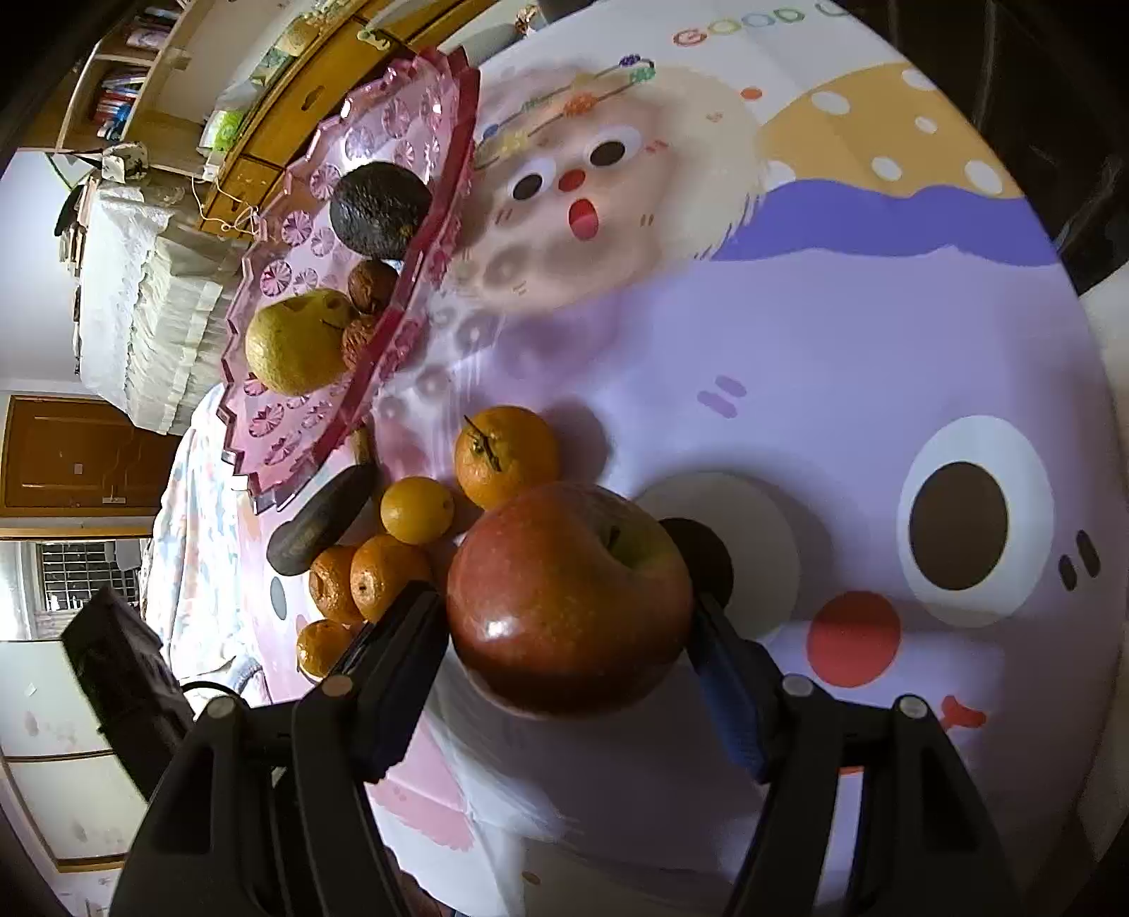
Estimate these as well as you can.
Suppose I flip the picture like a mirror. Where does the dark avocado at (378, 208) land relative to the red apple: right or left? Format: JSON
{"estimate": "right"}
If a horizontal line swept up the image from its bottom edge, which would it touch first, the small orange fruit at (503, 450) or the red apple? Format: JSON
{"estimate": "the red apple"}
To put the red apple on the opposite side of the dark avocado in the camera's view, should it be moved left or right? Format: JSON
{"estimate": "left"}
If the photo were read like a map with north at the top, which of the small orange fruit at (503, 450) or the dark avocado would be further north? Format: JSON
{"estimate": "the dark avocado"}
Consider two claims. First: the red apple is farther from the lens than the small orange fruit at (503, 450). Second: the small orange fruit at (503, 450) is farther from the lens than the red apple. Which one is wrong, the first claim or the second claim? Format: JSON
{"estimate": "the first claim"}
